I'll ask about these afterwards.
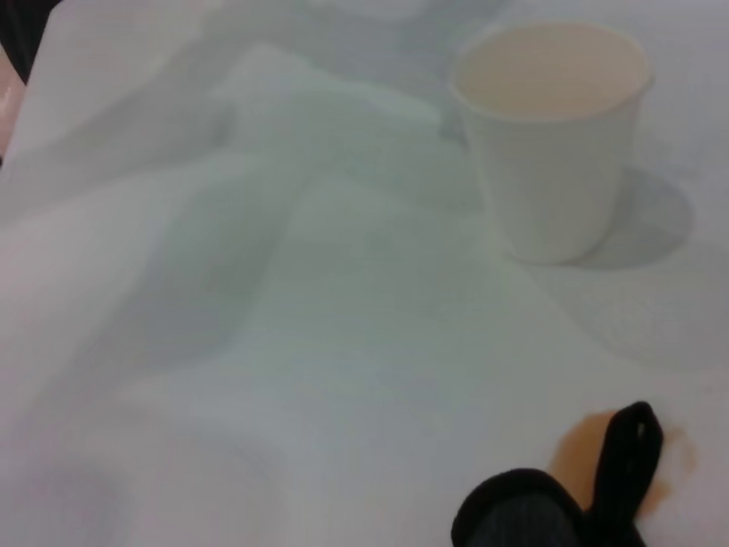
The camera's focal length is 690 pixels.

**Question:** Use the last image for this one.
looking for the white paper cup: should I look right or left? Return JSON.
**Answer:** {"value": "right"}

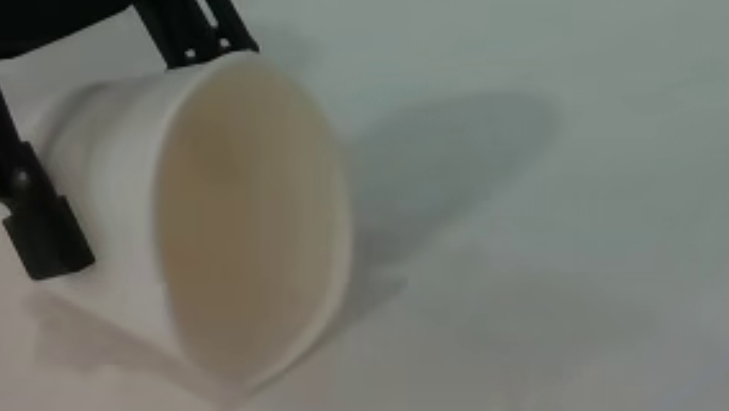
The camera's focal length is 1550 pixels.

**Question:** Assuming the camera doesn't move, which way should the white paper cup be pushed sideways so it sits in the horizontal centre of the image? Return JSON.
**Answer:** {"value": "right"}

